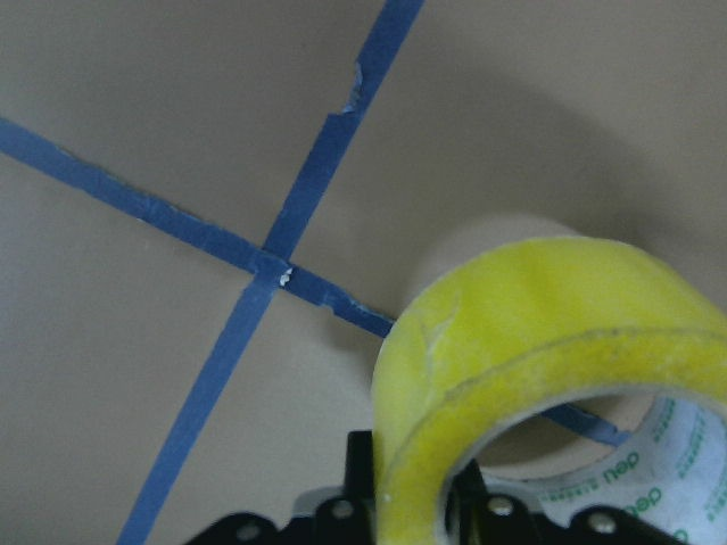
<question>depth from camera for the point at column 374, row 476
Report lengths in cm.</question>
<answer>I'd estimate 13 centimetres.</answer>
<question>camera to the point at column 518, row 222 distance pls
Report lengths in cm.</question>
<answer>Depth: 17 centimetres.</answer>
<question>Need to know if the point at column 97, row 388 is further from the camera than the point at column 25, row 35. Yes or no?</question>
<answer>Yes</answer>
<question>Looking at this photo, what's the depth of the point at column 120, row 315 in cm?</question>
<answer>Around 18 centimetres.</answer>
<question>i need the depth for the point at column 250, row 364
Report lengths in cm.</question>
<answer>19 centimetres or so.</answer>
